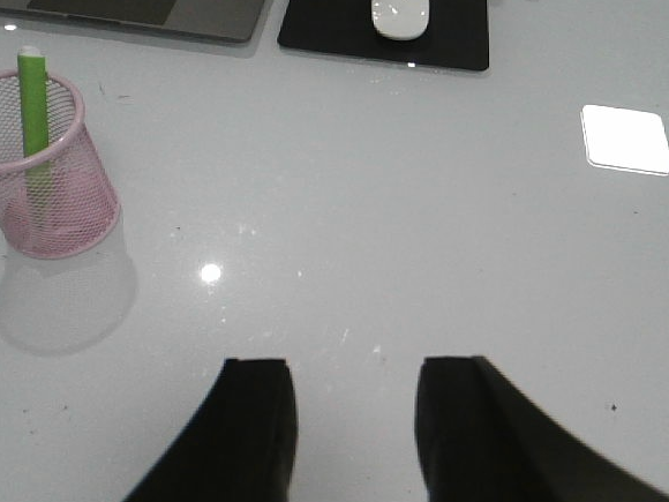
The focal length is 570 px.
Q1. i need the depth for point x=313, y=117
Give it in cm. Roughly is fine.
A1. 51 centimeters

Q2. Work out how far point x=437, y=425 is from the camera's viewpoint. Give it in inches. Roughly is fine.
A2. 4 inches

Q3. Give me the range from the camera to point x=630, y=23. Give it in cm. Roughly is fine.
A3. 61 centimeters

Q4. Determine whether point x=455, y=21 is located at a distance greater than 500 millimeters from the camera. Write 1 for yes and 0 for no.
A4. 1

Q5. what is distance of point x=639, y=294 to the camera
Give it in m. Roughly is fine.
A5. 0.42 meters

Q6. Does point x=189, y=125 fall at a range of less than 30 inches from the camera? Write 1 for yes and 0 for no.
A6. 1

